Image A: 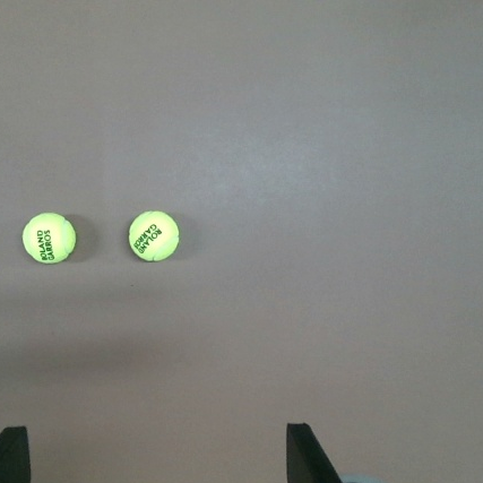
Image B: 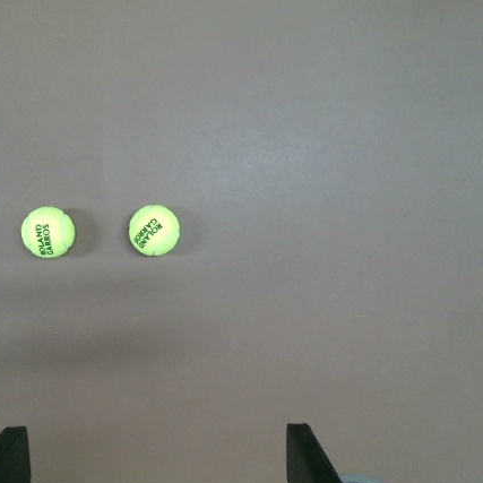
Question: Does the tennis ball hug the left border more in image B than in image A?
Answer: no

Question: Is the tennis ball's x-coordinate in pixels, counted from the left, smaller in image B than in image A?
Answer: no

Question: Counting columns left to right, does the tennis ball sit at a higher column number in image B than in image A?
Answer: yes

